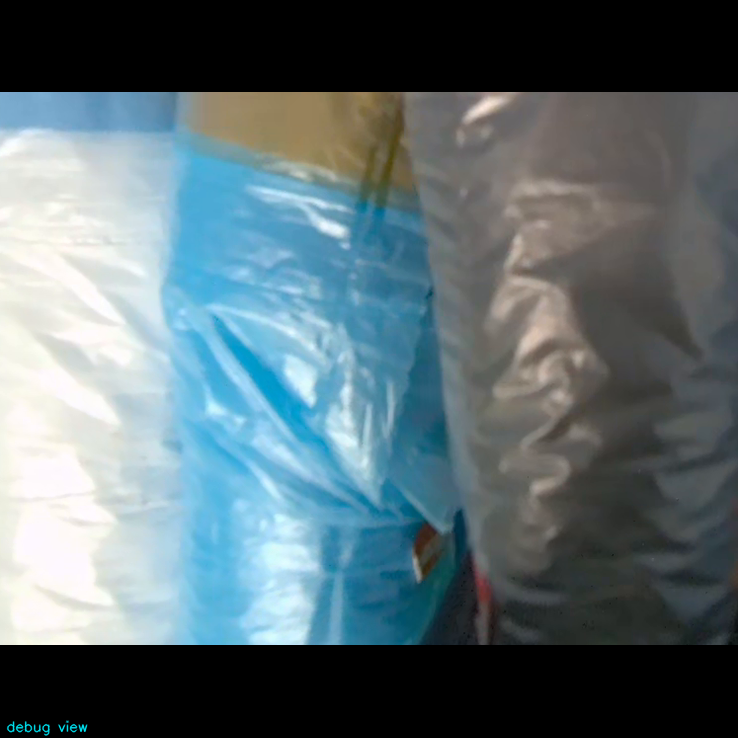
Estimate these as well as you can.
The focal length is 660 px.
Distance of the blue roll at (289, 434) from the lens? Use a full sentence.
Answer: Seen from the camera, the blue roll at (289, 434) lies at a depth of 10.4cm.
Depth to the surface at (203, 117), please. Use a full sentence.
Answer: From the lens, the surface at (203, 117) is about 10.0cm away.
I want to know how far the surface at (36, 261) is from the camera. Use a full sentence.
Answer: Looking through the camera, the surface at (36, 261) is about 12.4cm away.
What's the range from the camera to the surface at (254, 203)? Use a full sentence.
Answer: The range from the camera to the surface at (254, 203) is 9.7cm.
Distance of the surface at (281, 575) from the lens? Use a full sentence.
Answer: The scene depth at the surface at (281, 575) is 11.6cm.
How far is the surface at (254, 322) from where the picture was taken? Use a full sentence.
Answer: The z-distance from the camera to the surface at (254, 322) is 10.0cm.
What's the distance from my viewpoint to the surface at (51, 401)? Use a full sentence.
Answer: Looking through the camera, the surface at (51, 401) is about 13.1cm away.
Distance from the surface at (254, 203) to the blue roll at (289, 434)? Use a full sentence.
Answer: The distance of the blue roll at (289, 434) from the surface at (254, 203) is about 3.0cm.
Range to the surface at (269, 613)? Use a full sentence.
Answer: The picture puts the surface at (269, 613) at a depth of 11.9cm.
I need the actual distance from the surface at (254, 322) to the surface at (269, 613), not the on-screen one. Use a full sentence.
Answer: The real-world distance between the surface at (254, 322) and the surface at (269, 613) is approximately 4.4cm.
